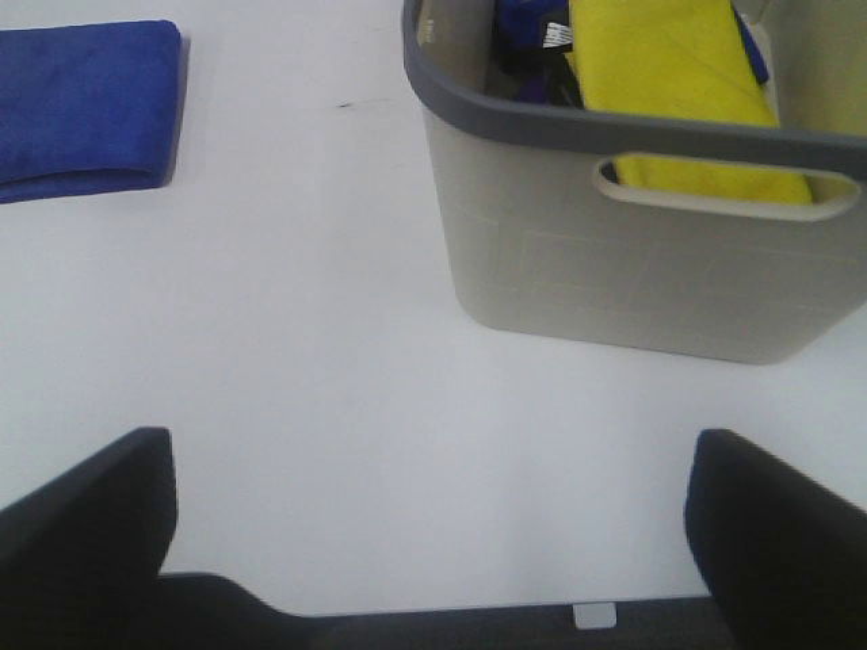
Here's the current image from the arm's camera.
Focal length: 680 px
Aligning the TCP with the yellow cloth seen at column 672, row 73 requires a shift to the right.
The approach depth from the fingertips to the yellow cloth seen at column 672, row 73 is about 0.36 metres.
